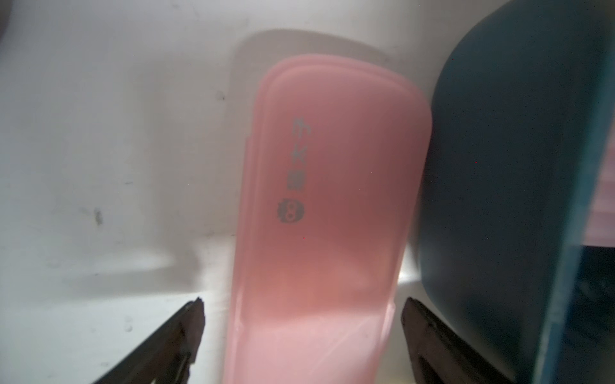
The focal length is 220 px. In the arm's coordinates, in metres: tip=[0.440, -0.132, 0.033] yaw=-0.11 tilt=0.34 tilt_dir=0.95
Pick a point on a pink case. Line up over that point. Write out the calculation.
Pink case: at (293, 335)
Where the gripper would land: (304, 309)
Error right in the image ≈ -0.005 m
Error up in the image ≈ -0.012 m
Image right, in the arm's axes = (cos(yaw), sin(yaw)) = (cos(-0.11), sin(-0.11)) = (0.994, -0.110)
Image up, in the arm's axes = (-sin(yaw), cos(yaw)) = (0.110, 0.994)
Move = error right · image right + error up · image up = -0.005 · (0.994, -0.110) + (-0.012) · (0.110, 0.994) = (-0.006, -0.011) m
Target = tip + move = (0.440, -0.132) + (-0.006, -0.011) = (0.434, -0.143) m
Distance to move = √((-0.006)² + (-0.011)²) = 0.013 m
Lined up already (within 0.02 m)? 0.013 < 0.02, so yes
